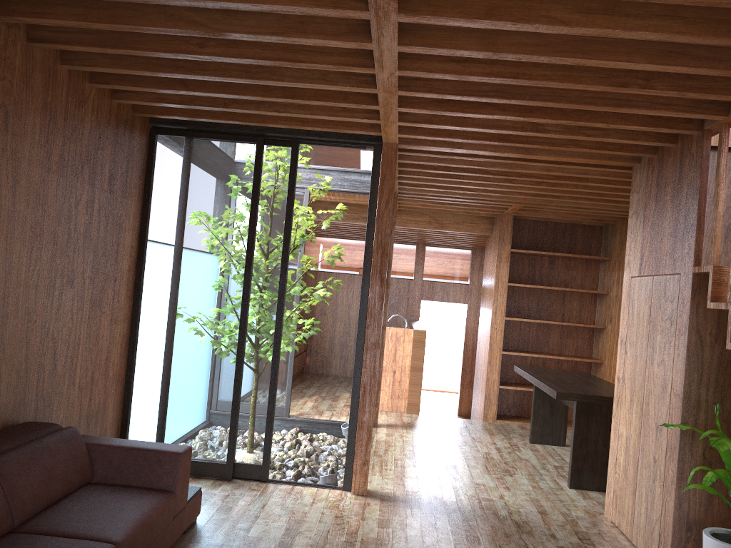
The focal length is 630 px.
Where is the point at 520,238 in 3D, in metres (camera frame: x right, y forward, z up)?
(1.69, 7.38, 0.45)

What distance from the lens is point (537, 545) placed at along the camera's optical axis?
3.51 metres

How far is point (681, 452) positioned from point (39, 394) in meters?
3.24

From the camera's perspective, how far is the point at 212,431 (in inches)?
164

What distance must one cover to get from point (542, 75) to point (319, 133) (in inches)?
70.4

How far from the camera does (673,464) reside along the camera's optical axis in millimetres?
3228

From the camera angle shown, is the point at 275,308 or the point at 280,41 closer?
the point at 280,41

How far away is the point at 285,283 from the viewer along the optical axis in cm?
420

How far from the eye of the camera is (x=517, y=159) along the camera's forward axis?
4332mm

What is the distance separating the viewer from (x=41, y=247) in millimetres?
3072

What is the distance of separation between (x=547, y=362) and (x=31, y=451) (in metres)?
5.82

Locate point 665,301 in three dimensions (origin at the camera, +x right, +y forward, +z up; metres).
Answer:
(1.60, 3.50, -0.13)

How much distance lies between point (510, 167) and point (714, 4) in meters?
2.68

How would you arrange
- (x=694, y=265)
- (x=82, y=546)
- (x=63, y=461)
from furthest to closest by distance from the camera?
(x=694, y=265)
(x=63, y=461)
(x=82, y=546)

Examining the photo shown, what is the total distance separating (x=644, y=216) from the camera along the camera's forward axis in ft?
12.8

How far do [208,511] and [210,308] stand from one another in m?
1.28

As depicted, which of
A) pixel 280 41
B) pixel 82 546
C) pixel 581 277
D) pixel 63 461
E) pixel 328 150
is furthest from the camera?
pixel 581 277

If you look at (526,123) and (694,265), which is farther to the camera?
(526,123)

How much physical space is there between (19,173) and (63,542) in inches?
63.3

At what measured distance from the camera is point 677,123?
10.7 ft

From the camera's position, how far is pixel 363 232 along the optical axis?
885 cm

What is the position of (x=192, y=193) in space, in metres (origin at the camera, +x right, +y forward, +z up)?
(-1.22, 4.21, 0.56)

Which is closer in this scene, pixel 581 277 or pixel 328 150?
pixel 328 150
